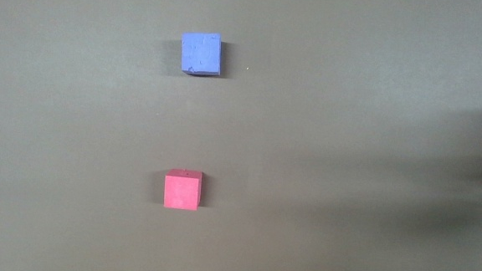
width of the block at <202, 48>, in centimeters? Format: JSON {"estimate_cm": 6.2}
